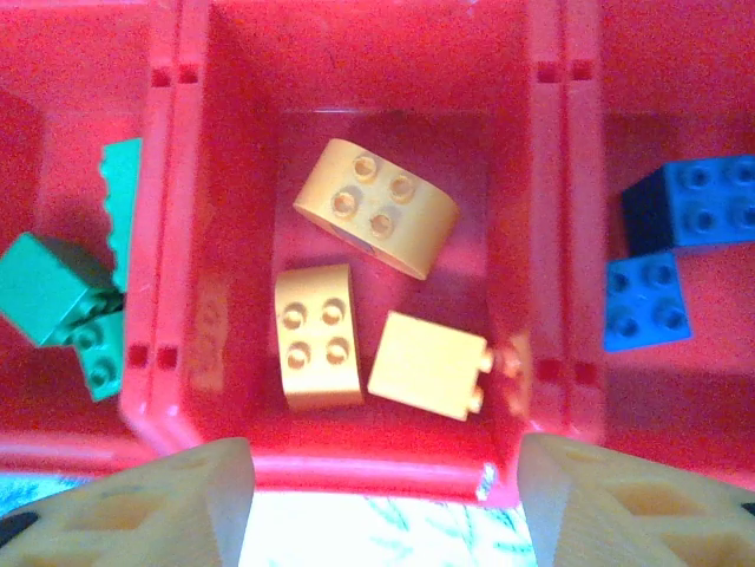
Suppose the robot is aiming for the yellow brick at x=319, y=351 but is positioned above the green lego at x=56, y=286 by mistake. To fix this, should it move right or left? Right
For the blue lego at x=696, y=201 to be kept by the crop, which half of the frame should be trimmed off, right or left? Left
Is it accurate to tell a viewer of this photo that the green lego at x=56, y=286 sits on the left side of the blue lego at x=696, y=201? Yes
